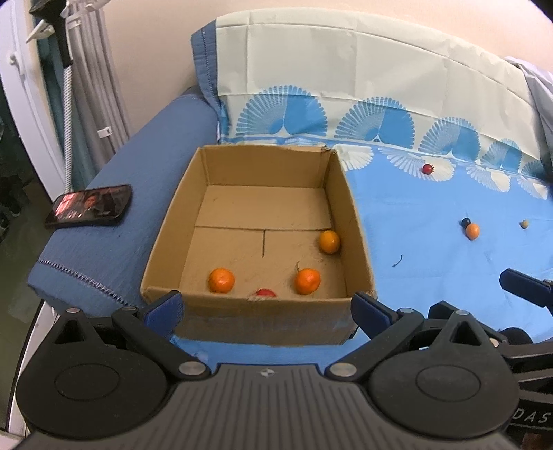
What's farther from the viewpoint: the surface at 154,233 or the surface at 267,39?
the surface at 267,39
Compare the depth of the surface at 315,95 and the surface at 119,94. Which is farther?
the surface at 119,94
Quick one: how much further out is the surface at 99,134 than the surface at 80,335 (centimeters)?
61 cm
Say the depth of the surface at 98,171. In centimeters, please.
76 cm
